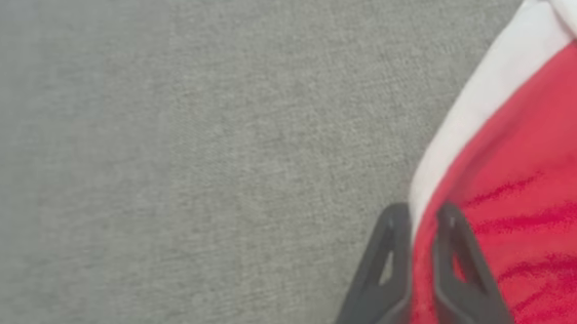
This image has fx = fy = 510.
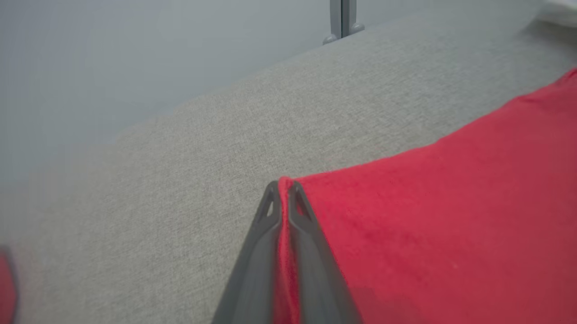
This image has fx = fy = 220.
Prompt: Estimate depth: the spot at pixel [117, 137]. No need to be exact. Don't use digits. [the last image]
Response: Two hundred thirty-nine millimetres.

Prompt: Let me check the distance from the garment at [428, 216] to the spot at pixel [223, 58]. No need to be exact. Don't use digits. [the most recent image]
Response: Four hundred ninety-three millimetres.

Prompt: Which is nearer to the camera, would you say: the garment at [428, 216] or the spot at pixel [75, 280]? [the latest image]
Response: The garment at [428, 216].

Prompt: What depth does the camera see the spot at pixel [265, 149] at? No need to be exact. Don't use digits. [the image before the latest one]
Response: One hundred forty-eight millimetres.

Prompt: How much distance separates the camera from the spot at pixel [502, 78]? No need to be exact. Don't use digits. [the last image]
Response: One hundred forty-nine millimetres.

